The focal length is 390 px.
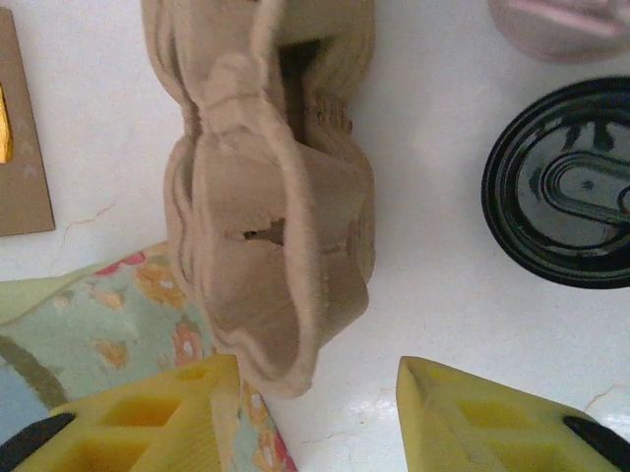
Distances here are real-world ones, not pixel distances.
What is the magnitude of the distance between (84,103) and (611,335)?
418mm

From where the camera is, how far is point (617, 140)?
0.559 ft

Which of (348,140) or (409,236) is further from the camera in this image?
(409,236)

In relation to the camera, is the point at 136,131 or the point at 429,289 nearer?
the point at 429,289

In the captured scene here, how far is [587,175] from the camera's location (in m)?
0.178

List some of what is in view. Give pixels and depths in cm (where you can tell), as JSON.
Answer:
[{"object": "pink cup", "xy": [566, 25], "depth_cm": 14.1}, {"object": "moulded pulp cup carrier", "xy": [271, 197]}]

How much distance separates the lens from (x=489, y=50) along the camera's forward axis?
0.208 meters

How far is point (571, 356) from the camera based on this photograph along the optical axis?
215 millimetres

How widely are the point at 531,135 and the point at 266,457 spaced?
0.887 feet

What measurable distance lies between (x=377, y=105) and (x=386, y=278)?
109mm

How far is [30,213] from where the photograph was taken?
35.3 cm

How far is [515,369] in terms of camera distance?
0.228 metres

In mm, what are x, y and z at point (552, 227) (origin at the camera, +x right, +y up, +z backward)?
(117, 4, -188)

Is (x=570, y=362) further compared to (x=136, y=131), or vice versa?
(x=136, y=131)

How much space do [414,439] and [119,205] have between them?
32.5 centimetres

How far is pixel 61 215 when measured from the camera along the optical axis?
0.367m

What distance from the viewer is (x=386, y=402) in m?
0.263

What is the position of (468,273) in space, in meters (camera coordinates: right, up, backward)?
(0.092, -0.023, -0.230)
